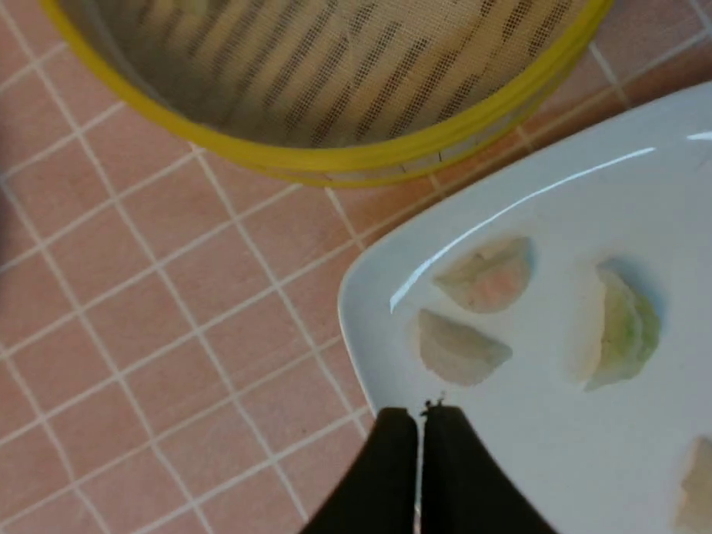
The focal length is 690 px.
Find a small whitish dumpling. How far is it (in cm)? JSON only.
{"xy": [461, 352], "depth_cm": 33.5}
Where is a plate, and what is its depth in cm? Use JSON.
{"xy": [694, 191], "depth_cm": 32.7}
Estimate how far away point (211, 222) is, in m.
0.35
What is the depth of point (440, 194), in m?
0.34
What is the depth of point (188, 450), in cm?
35.5
